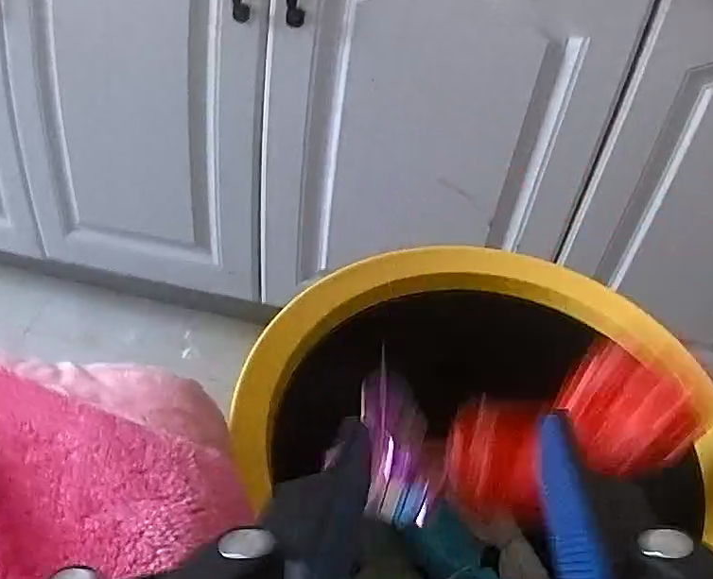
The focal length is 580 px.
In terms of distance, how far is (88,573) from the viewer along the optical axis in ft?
0.252

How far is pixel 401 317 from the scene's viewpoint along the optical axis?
1.183ft

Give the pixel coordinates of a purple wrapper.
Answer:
(395, 452)

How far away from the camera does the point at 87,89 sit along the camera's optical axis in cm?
67.4

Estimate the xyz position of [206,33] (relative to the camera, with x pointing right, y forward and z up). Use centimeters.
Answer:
(-17.8, 60.2, 28.6)

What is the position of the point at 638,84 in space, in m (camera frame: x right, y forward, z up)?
(0.296, 0.545, 0.224)

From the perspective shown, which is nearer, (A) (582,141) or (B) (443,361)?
(B) (443,361)

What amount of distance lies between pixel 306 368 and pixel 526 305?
0.148 meters

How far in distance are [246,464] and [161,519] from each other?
0.244ft

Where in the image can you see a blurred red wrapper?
(498, 468)

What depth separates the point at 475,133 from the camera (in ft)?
2.070

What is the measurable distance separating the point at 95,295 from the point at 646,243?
901 millimetres

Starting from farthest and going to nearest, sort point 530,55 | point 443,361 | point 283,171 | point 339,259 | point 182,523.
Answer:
point 339,259 > point 283,171 > point 530,55 > point 443,361 > point 182,523

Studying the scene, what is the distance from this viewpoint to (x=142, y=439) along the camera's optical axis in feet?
0.628

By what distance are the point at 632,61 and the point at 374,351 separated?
426 millimetres

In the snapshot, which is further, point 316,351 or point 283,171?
point 283,171

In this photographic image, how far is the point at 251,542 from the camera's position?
0.082 metres

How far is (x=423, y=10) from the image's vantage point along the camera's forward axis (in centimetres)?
54.5

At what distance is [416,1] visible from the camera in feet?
1.770
